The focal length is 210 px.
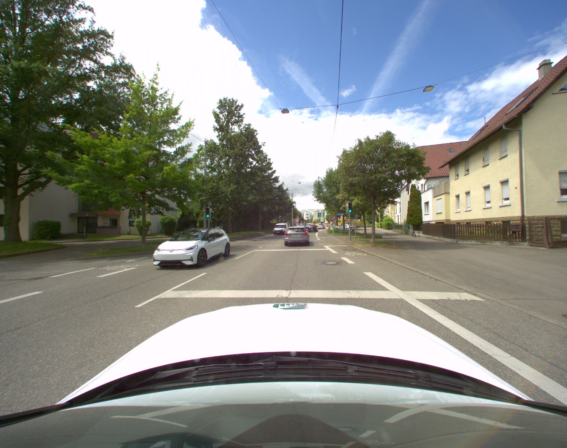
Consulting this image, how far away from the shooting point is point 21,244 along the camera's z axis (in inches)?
619

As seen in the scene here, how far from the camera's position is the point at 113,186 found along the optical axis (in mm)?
12315

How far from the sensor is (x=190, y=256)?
8.48m

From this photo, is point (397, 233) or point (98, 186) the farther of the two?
point (397, 233)

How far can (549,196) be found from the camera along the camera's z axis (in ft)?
39.4

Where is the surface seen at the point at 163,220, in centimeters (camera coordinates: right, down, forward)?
(-1634, -28, 2805)

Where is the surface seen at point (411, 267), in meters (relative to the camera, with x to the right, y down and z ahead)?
(4.19, 1.51, 7.19)

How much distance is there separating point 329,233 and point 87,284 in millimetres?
25721

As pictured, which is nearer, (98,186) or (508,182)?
(98,186)

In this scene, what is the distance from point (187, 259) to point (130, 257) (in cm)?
524

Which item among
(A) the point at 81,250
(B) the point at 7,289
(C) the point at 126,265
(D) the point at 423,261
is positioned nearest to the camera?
(B) the point at 7,289

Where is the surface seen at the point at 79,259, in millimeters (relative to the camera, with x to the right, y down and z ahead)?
(-10609, 1822, 10802)

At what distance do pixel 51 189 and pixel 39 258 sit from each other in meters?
19.1

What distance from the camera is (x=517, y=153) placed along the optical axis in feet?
42.2

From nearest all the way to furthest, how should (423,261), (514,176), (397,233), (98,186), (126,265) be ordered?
(423,261)
(126,265)
(98,186)
(514,176)
(397,233)

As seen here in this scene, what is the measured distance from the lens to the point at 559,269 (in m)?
6.62

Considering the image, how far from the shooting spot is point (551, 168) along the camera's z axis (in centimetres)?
1200

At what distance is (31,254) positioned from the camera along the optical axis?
12.9 meters

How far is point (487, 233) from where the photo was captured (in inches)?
526

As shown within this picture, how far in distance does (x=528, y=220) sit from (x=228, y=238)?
17120 millimetres

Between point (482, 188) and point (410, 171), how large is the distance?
9.48m

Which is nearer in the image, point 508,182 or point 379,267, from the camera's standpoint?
point 379,267

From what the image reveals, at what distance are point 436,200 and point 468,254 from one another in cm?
1798
